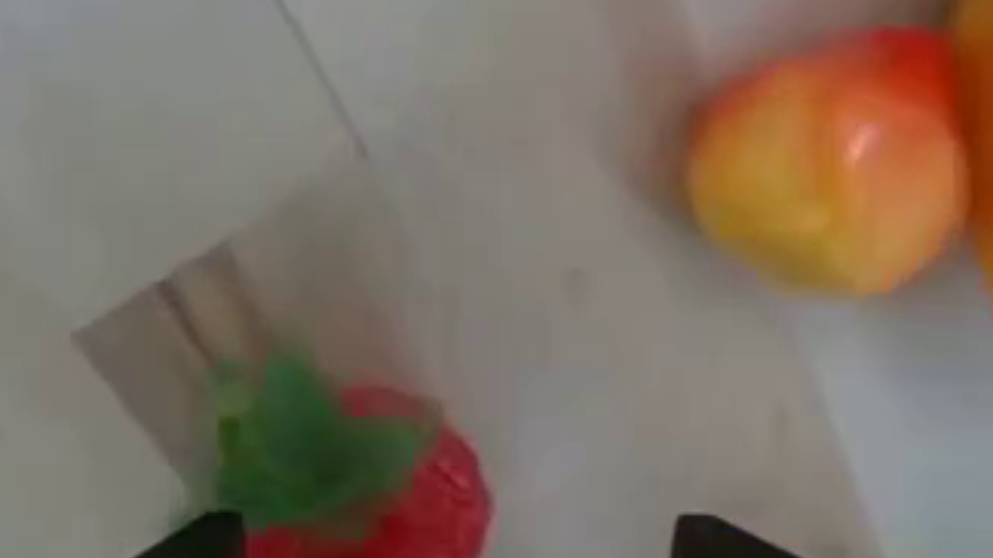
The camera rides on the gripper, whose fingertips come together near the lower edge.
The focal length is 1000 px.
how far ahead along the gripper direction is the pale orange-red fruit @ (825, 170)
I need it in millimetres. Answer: 16 mm.
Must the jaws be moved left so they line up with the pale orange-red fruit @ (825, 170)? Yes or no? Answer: No.
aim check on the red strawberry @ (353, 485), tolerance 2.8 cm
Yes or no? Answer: Yes.
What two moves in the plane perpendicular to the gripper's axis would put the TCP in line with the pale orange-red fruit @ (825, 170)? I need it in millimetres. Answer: 40 mm to the right, 39 mm up.
